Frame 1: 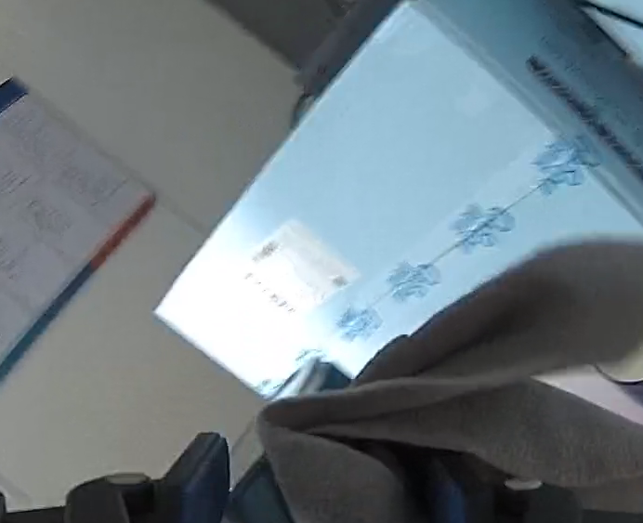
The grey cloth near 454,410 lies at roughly eleven centimetres from the camera.
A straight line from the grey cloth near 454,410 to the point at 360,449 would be two centimetres long.
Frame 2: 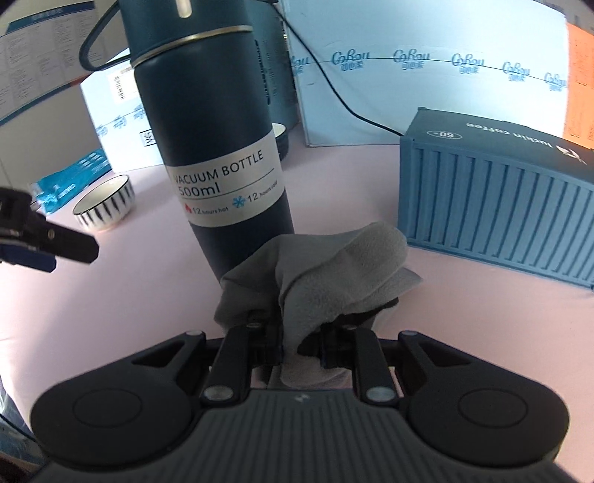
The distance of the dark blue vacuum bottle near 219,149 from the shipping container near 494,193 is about seventeen centimetres.
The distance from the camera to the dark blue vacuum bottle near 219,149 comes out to twelve centimetres.
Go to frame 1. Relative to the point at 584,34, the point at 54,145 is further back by one hundred ninety-three centimetres.
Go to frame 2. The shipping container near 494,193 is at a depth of fifteen centimetres.
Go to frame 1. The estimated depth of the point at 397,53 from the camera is thirty-eight centimetres.
